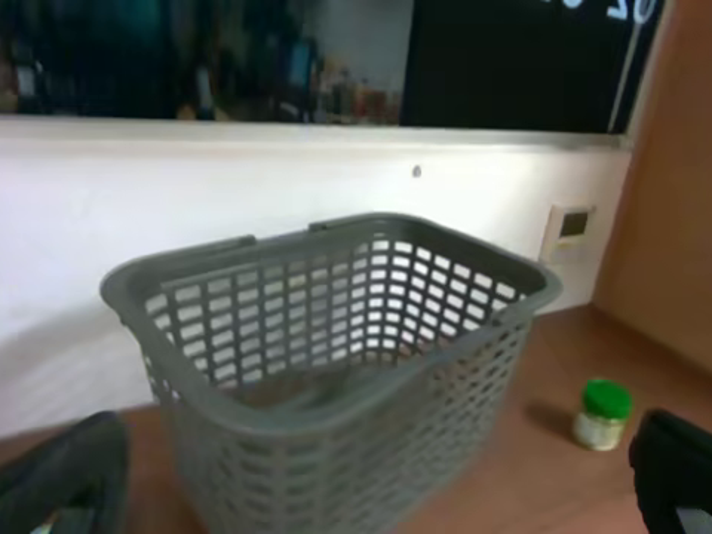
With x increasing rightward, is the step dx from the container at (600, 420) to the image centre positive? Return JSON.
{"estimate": "no"}
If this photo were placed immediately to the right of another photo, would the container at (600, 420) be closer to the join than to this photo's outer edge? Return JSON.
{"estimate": "no"}
